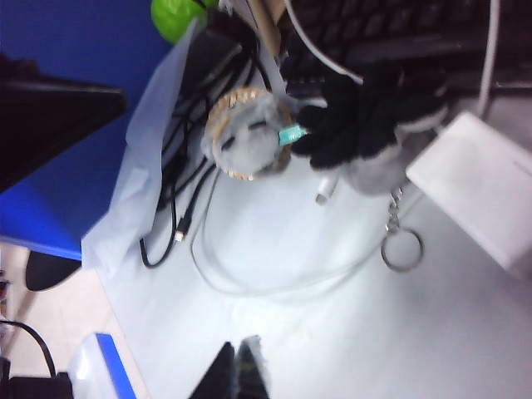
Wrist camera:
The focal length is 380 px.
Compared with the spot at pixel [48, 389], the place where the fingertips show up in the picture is higher.
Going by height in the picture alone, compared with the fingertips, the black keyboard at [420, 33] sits higher.
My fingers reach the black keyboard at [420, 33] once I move 0.090 meters right, 0.049 meters up and 0.171 meters forward.
